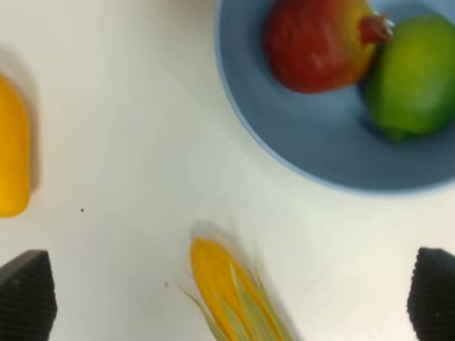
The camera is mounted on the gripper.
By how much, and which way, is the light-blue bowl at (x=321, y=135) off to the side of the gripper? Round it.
Probably 7cm right.
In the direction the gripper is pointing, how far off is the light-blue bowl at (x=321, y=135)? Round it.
19cm forward.
